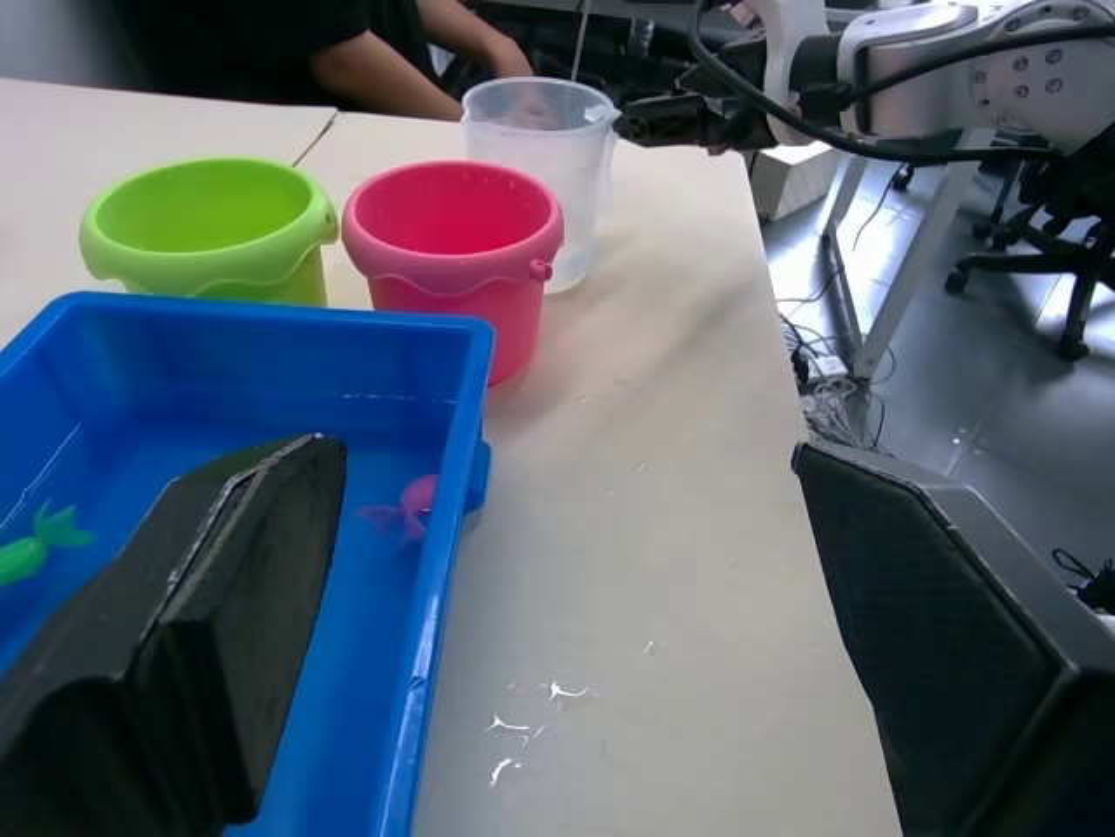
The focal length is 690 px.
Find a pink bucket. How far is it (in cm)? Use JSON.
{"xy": [443, 236], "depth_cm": 38.6}
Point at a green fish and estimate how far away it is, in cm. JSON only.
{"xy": [56, 530], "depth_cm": 26.5}
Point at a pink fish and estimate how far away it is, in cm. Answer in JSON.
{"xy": [415, 504], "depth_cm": 30.2}
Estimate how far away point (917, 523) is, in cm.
6.9
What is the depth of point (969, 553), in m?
0.063
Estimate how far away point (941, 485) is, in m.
0.071
